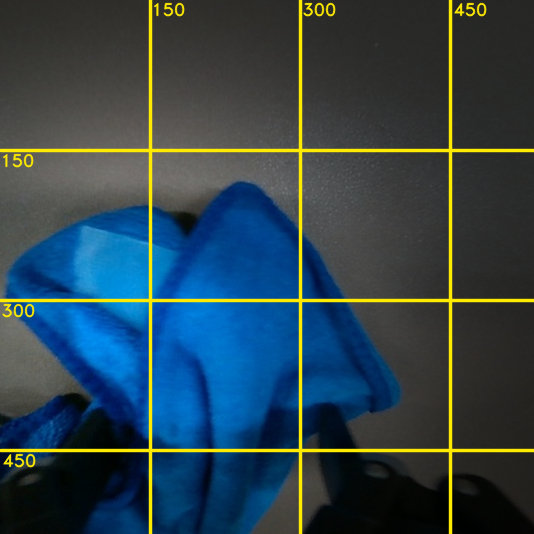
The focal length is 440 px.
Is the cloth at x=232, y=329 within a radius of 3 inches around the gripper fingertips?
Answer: yep
